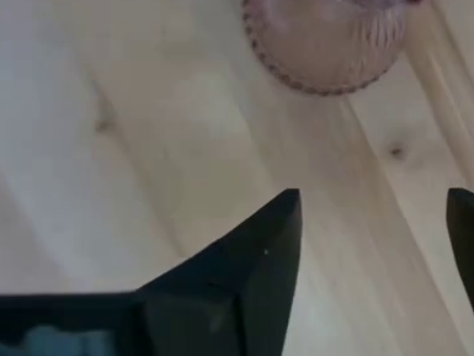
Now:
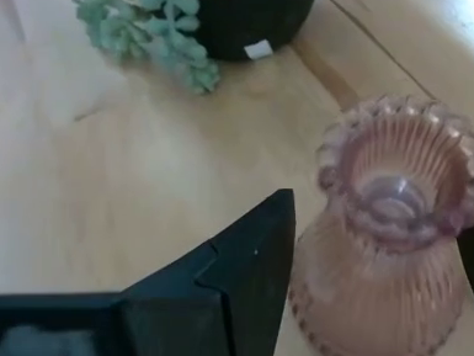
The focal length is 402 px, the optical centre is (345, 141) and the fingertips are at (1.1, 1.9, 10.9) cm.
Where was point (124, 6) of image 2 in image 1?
out of view
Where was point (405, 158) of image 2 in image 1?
out of view
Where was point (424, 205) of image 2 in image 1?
out of view
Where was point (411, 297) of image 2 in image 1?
[360, 42]
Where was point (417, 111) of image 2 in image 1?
out of view
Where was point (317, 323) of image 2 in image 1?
[268, 46]
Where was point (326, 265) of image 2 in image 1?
out of view
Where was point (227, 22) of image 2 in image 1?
out of view
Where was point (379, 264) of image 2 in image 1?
[340, 9]
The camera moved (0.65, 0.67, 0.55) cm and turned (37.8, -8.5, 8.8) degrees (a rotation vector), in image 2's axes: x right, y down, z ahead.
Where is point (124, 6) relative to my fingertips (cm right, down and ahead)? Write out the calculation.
In image 1: out of view, so can't triangulate
Depth ≈ 18.4 cm
Right of the camera = (x − centre x) × depth ÷ focal length = (124 − 345) × 18.4 ÷ 402 = -10.1 cm
Down from the camera = (y − centre y) × depth ÷ focal length = (6 − 141) × 18.4 ÷ 402 = -6.2 cm
From the fingertips = (right, down, depth) − fingertips = (-10.1, -6.2, 18.4) − (1.1, 1.9, 10.9) = (-11.2, -8.1, 7.5) cm
Between the fingers? no
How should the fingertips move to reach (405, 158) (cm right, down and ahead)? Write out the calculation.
In image 1: out of view, so can't triangulate
Depth ≈ 9.9 cm
Right of the camera = (x − centre x) × depth ÷ focal length = (405 − 345) × 9.9 ÷ 402 = 1.5 cm
Down from the camera = (y − centre y) × depth ÷ focal length = (158 − 141) × 9.9 ÷ 402 = 0.4 cm
From the fingertips = (right, down, depth) − fingertips = (1.5, 0.4, 9.9) − (1.1, 1.9, 10.9) = (0.4, -1.5, -1.0) cm
Between the fingers? maybe
